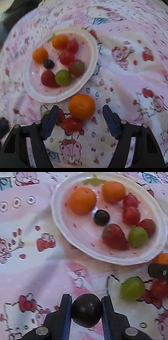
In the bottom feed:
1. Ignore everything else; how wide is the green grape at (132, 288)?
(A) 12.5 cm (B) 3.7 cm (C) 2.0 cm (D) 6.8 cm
B
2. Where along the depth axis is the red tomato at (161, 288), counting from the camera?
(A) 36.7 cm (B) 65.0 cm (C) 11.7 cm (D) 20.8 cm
D
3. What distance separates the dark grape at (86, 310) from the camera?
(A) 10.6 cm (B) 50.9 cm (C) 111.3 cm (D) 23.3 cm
A
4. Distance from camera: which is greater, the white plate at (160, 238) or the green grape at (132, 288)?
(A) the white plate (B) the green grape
A
